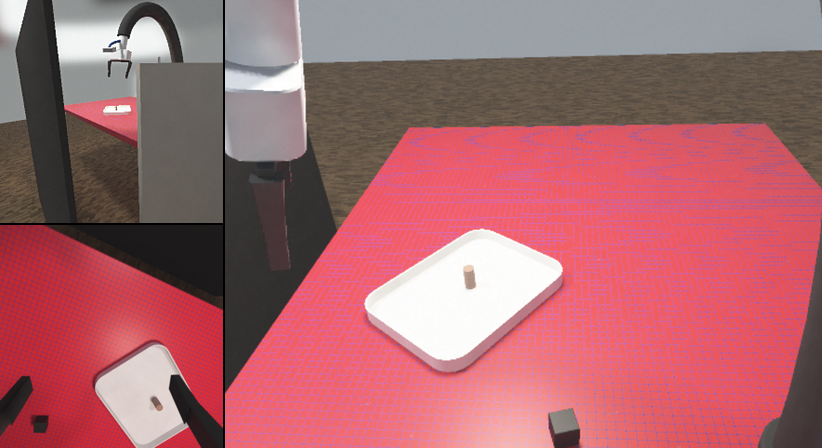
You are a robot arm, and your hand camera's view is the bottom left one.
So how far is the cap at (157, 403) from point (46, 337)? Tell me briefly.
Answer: It comes to 27.8 centimetres.
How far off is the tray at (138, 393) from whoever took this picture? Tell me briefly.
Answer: The depth is 40.1 centimetres.
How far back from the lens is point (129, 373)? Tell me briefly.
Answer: Approximately 38.7 centimetres.
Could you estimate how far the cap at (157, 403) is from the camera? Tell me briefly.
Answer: Somewhere near 38.3 centimetres.
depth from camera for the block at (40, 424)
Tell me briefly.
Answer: Depth: 36.6 centimetres.
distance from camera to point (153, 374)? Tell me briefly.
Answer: 39.4 centimetres, roughly.
